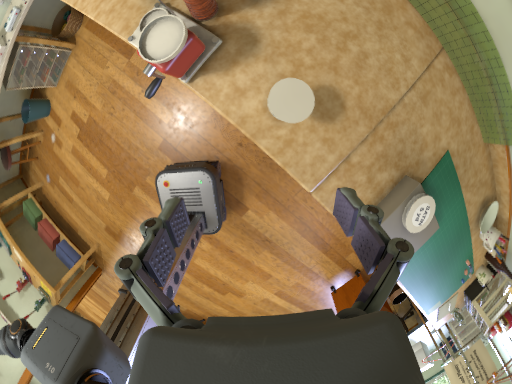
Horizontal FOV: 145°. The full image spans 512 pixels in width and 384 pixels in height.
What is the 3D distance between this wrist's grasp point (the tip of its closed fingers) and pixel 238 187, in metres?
1.304

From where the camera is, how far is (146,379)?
0.028 meters

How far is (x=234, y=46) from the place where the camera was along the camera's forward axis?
338 millimetres

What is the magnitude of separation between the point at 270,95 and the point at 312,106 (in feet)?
0.242

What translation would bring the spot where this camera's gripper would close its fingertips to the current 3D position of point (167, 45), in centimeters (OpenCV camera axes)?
(-15.1, -25.3, 11.2)

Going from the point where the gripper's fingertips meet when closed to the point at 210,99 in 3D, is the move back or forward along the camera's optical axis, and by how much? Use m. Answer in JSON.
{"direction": "forward", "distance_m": 0.244}

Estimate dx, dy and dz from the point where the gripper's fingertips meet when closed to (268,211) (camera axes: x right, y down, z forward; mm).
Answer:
(90, 136, 1361)

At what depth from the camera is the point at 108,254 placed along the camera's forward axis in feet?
5.889

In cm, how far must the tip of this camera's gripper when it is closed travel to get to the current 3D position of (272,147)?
29.9

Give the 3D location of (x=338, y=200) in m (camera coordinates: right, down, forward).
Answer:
(0.056, 0.006, 0.130)

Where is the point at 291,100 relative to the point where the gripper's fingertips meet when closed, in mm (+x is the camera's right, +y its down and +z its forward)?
(56, -163, 173)

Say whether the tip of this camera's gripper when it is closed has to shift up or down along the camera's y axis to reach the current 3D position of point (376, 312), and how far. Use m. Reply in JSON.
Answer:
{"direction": "down", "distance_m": 0.025}

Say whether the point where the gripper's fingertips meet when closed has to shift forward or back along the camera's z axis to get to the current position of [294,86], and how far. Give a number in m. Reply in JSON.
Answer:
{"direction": "forward", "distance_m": 0.163}

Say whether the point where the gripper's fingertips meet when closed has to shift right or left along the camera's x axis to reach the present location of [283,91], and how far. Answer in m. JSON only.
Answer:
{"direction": "right", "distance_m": 0.042}

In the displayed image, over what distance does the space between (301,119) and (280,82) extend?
0.073 m

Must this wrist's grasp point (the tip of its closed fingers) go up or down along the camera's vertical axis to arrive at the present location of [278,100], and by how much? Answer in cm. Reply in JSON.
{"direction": "up", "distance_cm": 16.3}

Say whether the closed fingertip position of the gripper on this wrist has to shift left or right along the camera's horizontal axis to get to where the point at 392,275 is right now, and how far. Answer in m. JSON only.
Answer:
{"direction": "right", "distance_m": 0.058}

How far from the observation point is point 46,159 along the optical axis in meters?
1.383

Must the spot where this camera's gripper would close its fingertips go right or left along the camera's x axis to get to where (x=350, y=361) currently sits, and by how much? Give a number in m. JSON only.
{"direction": "right", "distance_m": 0.018}

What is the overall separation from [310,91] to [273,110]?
7.3cm
